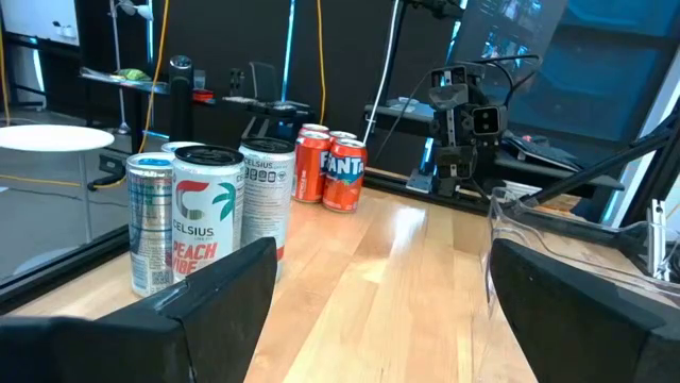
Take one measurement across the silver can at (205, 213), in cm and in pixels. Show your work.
Actual size ≈ 5.5 cm
Edges: (172, 213), (241, 213)
Size in the image = 241 - 172 = 69 px
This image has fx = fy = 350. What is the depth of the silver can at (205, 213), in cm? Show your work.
Distance from the camera = focal length * actual size / size in the image = 350 * 5.5 / 69 = 27.9 cm
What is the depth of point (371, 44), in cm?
267.8
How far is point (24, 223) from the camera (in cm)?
214.5
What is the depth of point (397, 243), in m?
0.547
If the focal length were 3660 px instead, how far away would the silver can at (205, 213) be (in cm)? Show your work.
Distance from the camera = focal length * actual size / size in the image = 3660 * 5.5 / 69 = 291.7 cm
